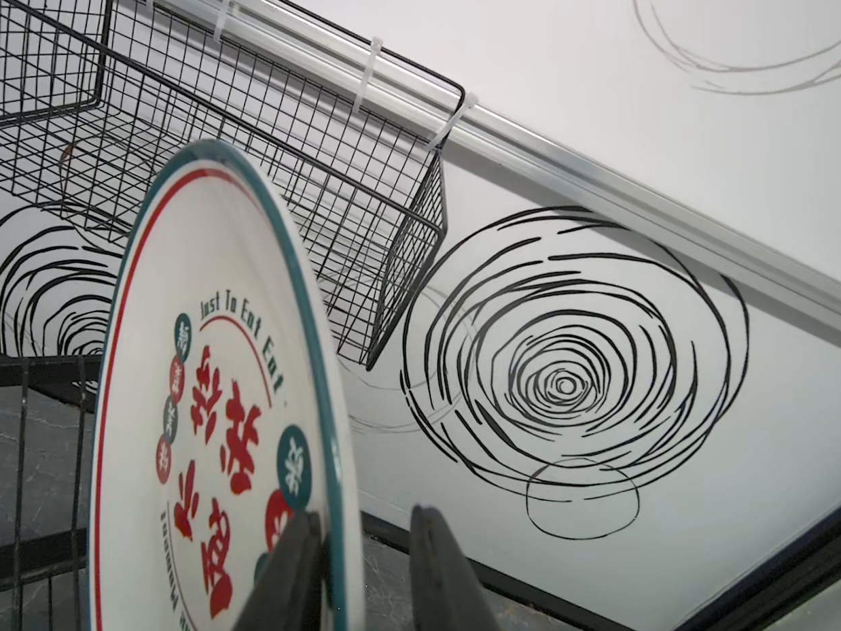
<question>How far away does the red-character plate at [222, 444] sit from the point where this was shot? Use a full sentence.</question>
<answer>Measured from the camera, the red-character plate is 13.7 centimeters away.</answer>
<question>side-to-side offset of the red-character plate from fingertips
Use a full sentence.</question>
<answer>The TCP must translate sideways to align with the red-character plate, by 4.4 centimeters to the left.</answer>
